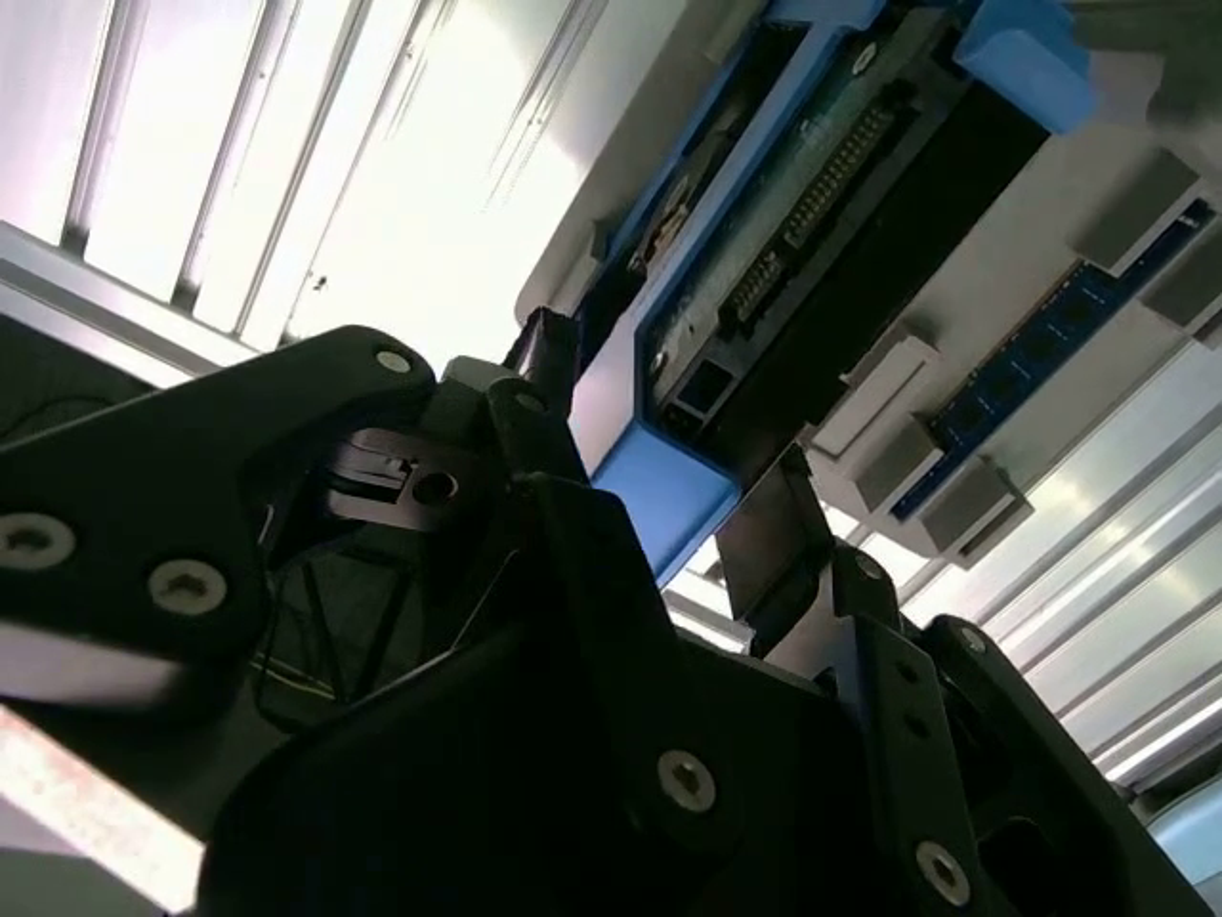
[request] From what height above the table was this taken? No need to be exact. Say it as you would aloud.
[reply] twenty-six centimetres
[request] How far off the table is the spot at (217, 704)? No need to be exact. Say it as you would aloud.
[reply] twenty-two centimetres
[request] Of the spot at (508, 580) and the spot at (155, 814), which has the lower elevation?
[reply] the spot at (508, 580)
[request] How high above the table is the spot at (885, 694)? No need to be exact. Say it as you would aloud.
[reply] twenty centimetres
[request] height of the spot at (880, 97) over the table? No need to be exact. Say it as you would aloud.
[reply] fifteen centimetres
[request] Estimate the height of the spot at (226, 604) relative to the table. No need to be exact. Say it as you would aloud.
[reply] twenty-two centimetres
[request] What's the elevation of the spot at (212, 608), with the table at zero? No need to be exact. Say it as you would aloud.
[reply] twenty-two centimetres
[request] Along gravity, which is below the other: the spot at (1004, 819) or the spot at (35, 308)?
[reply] the spot at (35, 308)
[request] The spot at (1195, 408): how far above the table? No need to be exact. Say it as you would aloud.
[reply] zero centimetres
